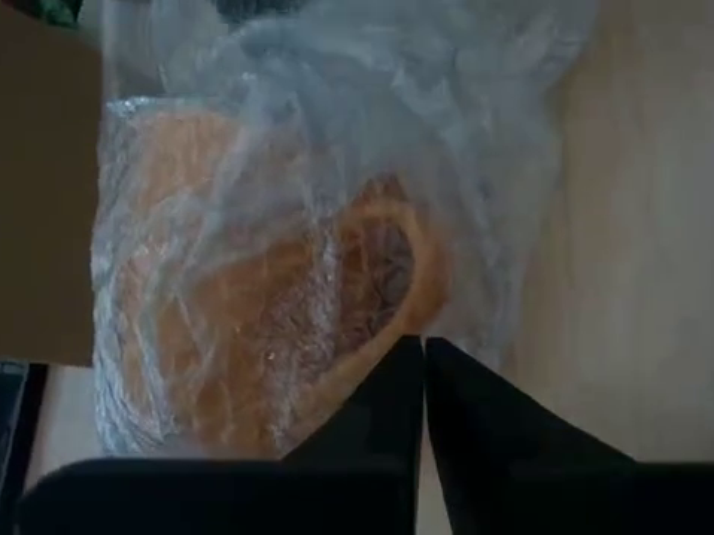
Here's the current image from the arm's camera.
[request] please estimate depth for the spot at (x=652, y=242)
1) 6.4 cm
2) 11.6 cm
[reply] 2
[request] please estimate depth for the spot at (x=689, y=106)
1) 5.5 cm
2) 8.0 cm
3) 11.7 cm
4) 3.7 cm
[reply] 3
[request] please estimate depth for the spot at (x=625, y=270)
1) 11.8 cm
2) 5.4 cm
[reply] 1
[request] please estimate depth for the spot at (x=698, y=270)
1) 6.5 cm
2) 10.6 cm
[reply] 2
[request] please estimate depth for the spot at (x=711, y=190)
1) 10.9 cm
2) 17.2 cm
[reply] 1
